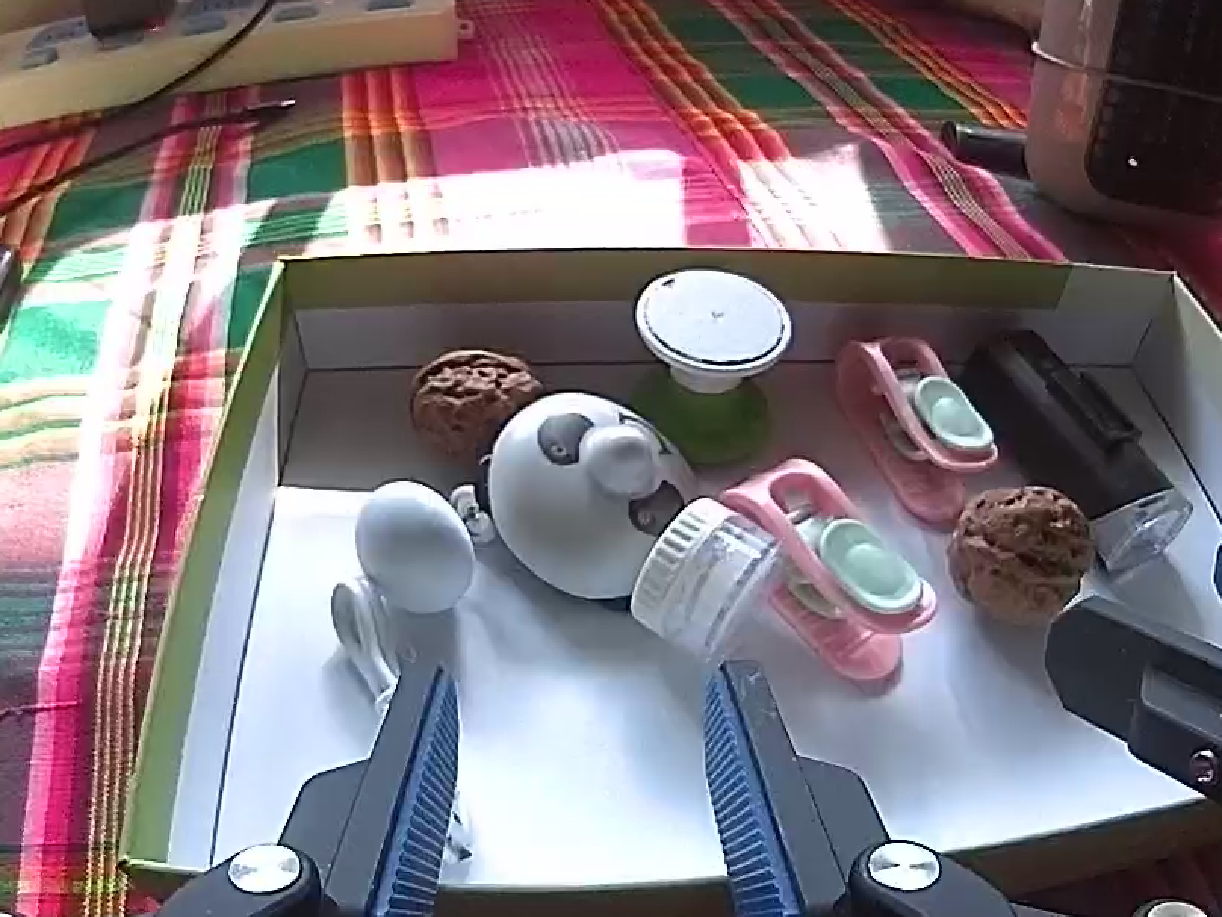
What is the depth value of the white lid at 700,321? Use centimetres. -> Around 19.9 cm.
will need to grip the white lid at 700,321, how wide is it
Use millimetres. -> I'd estimate 34 mm.
